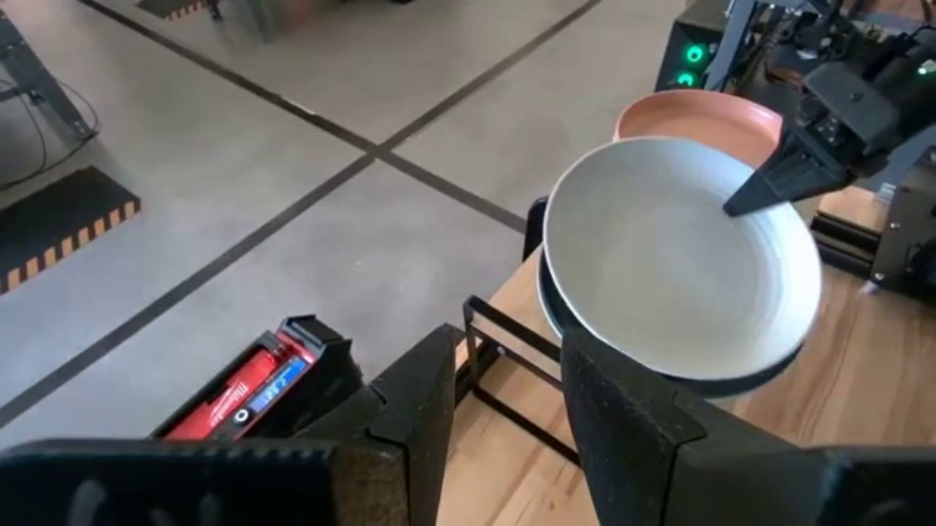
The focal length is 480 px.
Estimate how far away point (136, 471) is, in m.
0.034
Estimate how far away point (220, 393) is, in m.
1.023
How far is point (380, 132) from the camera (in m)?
2.395
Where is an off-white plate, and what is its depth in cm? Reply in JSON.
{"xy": [691, 284], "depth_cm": 36.7}
